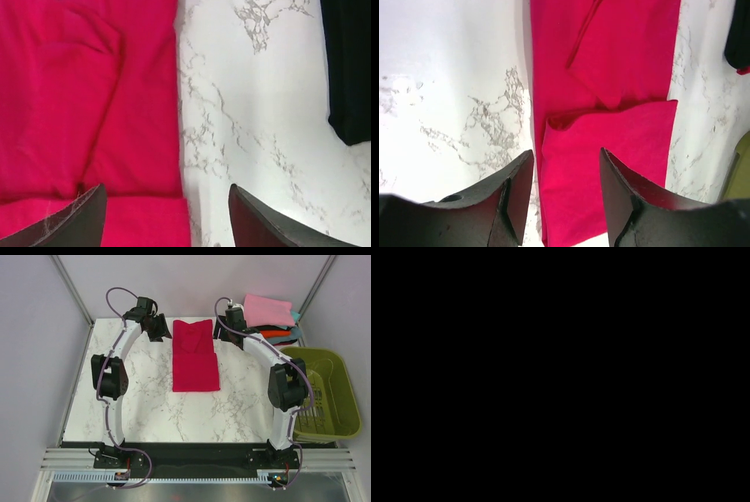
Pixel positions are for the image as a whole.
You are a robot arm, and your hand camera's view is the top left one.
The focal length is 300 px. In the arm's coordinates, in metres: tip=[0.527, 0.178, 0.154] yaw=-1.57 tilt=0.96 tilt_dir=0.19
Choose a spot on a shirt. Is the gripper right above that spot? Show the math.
Shirt: pixel (81, 99)
Spot straight below the gripper: (203, 184)
Offset right in the picture ~ -0.123 m
Offset up in the picture ~ 0.086 m
Picture right, in the arm's axes = (cos(yaw), sin(yaw)) = (cos(-1.57), sin(-1.57)) = (0.001, -1.000)
Picture up, in the arm's axes = (-sin(yaw), cos(yaw)) = (1.000, 0.001)
Move = offset right * picture right + offset up * picture up = -0.123 * (0.001, -1.000) + 0.086 * (1.000, 0.001) = (0.086, 0.123) m
Goal = tip + move = (0.527, 0.178) + (0.086, 0.123) = (0.613, 0.301) m
Length of the move = sqrt(0.086**2 + 0.123**2) = 0.150 m
Lined up (within 0.02 m)? 0.150 >= 0.02, so no
